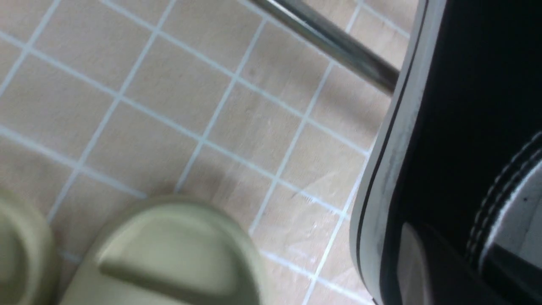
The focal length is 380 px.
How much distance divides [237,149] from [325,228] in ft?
0.230

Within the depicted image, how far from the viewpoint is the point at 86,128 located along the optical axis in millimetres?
195

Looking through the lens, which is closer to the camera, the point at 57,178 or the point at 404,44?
the point at 57,178

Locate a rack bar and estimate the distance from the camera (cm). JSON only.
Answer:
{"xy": [330, 37], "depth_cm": 16.2}

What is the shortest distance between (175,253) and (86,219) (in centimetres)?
4.8

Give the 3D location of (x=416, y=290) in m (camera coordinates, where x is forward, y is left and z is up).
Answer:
(0.081, -0.029, -0.028)

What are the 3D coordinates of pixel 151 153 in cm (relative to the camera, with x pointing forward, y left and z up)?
(20.3, 6.7, 0.3)

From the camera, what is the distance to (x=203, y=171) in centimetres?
21.0

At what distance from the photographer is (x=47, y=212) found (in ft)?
0.617

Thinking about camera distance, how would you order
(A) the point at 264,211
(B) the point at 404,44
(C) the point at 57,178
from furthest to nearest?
(B) the point at 404,44
(A) the point at 264,211
(C) the point at 57,178

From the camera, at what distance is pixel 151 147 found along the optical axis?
0.667 ft

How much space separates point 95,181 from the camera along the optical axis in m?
0.195

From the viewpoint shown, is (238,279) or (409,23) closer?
(238,279)

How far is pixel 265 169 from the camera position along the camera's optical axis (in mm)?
219

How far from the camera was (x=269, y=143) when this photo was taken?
0.724 feet

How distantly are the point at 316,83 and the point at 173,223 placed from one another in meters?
0.114

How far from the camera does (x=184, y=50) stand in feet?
0.689

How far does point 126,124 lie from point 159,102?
0.021m
